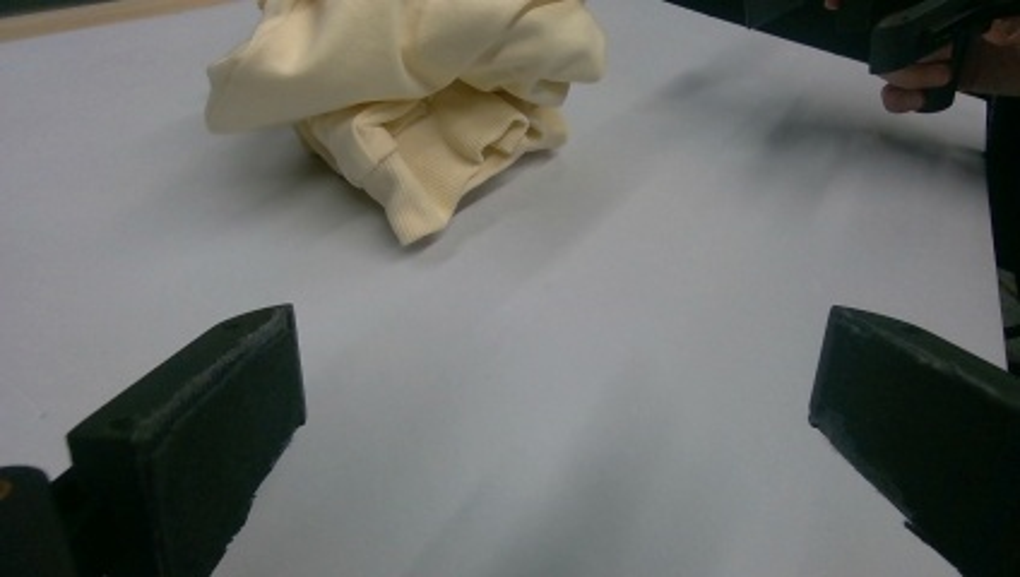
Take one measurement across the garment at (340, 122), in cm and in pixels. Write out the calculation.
Actual span ≈ 15.7 cm
Edge pixels: (205, 122), (564, 122)
Apparent span = 564 - 205 = 359 px
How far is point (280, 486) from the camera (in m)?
0.14
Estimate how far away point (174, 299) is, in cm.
18.2
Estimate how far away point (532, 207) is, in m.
0.25
